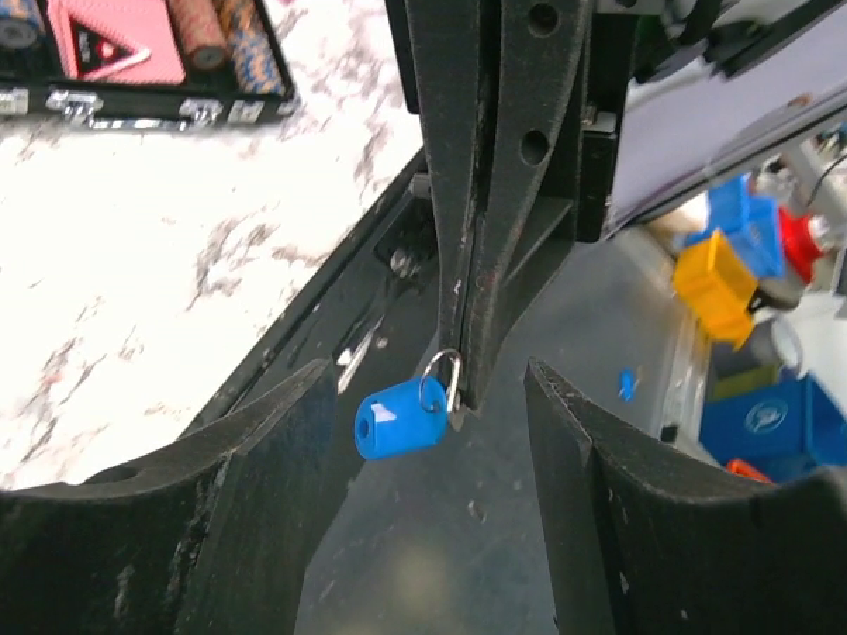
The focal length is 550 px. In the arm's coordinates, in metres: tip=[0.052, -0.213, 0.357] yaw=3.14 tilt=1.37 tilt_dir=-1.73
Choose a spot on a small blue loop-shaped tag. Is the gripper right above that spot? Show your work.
Small blue loop-shaped tag: pixel (401, 420)
Where the gripper would land: (363, 402)
Offset right in the picture ≈ 0.008 m
Offset up in the picture ≈ -0.007 m
Picture right, in the arm's axes = (cos(yaw), sin(yaw)) = (cos(3.14), sin(3.14)) = (-1.000, 0.002)
Picture up, in the arm's axes = (-sin(yaw), cos(yaw)) = (-0.002, -1.000)
Move = offset right × picture right + offset up × picture up = 0.008 × (-1.000, 0.002) + (-0.007) × (-0.002, -1.000) = (-0.008, 0.007) m
Target = tip + move = (0.052, -0.213) + (-0.008, 0.007) = (0.044, -0.206) m
Distance to move = √((-0.008)² + 0.007²) = 0.011 m
Lined up (within 0.02 m)? 0.011 < 0.02, so yes
